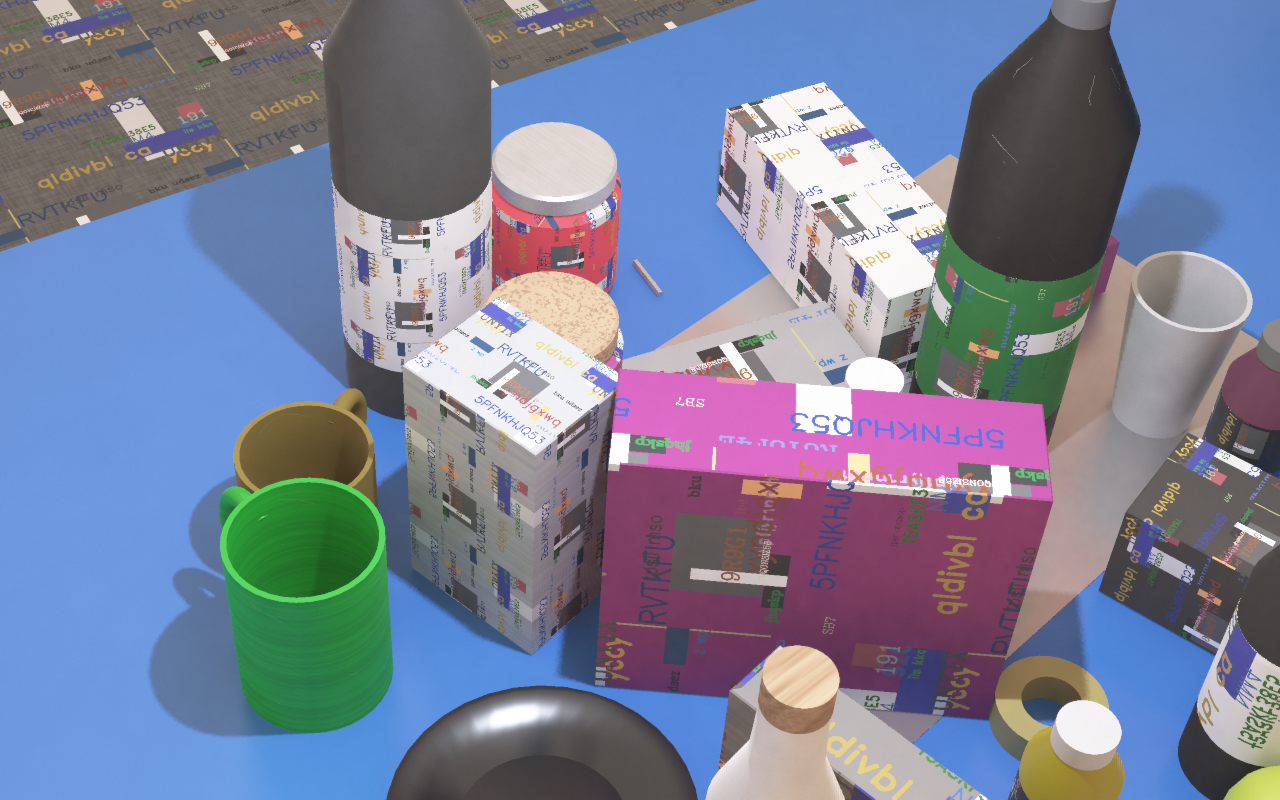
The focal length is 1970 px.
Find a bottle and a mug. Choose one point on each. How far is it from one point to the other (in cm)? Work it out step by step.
Bottle: at (1030, 215), depth ≈ 101.5 cm
Mug: at (314, 638), depth ≈ 95.2 cm
Difference in the image plane ≈ 41.6 cm
Depth difference = 101.5 - 95.2 = 6.3 cm
Distance = sqrt(difference in the image plane^2 + depth difference^2) = sqrt(41.6^2 + 6.3^2) = 42.1 cm
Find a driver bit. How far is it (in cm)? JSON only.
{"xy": [647, 278], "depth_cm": 125.7}
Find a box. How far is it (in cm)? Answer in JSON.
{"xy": [509, 471], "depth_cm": 96.0}
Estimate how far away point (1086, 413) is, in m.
1.198
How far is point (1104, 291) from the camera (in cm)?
127.5
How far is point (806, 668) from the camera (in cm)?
76.5
